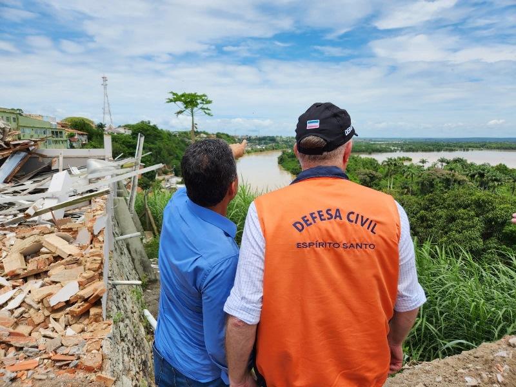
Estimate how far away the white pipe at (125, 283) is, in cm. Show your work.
Opposite edges: (108, 282), (142, 282)
Actual size ≈ 27.9 cm
Apparent size = 142 - 108 = 34 px
Focal length ≈ 330 px
Depth = focal length * actual size / apparent size = 330 * 27.9 / 34 = 270.8 cm
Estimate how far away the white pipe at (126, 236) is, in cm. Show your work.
Opposite edges: (115, 238), (141, 234)
Actual size ≈ 32.9 cm
Apparent size = sqrt((141 - 115)^2 + (238 - 234)^2) = 26 px
Depth = focal length * actual size / apparent size = 330 * 32.9 / 26 = 417.6 cm
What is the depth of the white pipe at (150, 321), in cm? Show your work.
Opposite edges: (144, 308), (156, 328)
Actual size ≈ 19.0 cm
Apparent size = sqrt((156 - 144)^2 + (328 - 308)^2) = 23 px
Depth = focal length * actual size / apparent size = 330 * 19.0 / 23 = 272.6 cm
